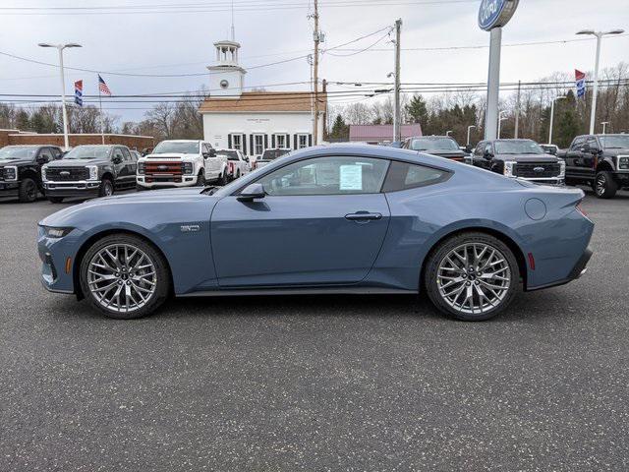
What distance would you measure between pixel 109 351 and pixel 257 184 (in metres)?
1.73

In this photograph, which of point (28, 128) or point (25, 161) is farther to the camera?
point (28, 128)

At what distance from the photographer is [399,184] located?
14.8 feet

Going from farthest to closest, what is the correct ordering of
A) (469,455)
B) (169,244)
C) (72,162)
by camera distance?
1. (72,162)
2. (169,244)
3. (469,455)

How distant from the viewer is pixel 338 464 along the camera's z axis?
2.43 meters

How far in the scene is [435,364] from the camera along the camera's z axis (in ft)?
11.6

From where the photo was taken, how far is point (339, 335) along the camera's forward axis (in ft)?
13.5

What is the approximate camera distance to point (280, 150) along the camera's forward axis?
27.9 meters

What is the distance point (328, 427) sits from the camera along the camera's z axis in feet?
9.07

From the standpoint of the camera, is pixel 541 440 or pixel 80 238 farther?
pixel 80 238

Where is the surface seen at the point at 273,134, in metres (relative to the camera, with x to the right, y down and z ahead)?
(-4.16, -10.38, 53.22)

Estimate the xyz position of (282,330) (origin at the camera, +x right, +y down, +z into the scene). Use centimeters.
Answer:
(-26, 77, 422)

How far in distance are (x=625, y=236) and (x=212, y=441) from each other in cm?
856

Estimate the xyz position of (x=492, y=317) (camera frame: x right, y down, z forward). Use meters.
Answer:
(1.52, 0.69, 4.45)

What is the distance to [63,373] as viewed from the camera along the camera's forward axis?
3455mm

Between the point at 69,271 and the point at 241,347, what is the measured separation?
1.74 m

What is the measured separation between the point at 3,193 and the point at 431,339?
15.8 metres

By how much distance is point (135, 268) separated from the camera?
4.47 m

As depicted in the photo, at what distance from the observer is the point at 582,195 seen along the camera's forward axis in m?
4.61

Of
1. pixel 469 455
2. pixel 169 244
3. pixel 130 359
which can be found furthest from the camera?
pixel 169 244

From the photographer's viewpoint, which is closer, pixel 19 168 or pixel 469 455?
pixel 469 455

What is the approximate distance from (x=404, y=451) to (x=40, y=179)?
17171 millimetres

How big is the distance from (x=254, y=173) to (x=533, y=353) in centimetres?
265
